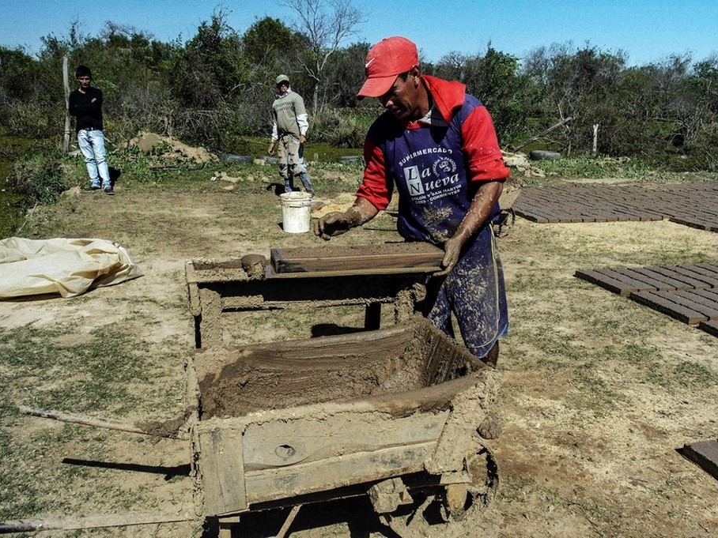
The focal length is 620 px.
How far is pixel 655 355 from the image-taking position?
461 cm

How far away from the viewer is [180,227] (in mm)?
8124

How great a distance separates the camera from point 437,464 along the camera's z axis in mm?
2286

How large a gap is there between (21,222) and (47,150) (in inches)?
222

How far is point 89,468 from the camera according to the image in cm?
312

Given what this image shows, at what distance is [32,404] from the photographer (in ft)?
12.1

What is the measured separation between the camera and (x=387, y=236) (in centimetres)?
785

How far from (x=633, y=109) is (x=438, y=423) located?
2022cm

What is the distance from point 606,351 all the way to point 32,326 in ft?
14.6

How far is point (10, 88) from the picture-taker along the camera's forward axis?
68.5ft

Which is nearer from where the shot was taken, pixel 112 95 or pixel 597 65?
pixel 112 95

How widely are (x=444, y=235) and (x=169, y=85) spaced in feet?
43.7

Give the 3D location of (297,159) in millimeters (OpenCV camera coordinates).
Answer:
(-958, -1704, 9636)

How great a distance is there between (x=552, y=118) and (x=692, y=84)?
8.18 meters

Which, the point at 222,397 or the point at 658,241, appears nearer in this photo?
the point at 222,397

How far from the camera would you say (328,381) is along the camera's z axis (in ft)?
9.78

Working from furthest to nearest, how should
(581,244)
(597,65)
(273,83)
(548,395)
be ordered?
(597,65) → (273,83) → (581,244) → (548,395)

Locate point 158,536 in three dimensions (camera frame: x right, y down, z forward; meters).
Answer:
(-0.87, 1.16, 2.67)

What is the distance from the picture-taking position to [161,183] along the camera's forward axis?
11021mm

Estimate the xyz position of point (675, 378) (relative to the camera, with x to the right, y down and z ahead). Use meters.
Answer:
(2.16, 0.75, 4.25)

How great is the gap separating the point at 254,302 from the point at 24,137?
57.1 feet

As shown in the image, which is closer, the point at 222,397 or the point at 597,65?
the point at 222,397

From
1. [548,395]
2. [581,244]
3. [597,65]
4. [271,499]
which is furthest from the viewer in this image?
[597,65]
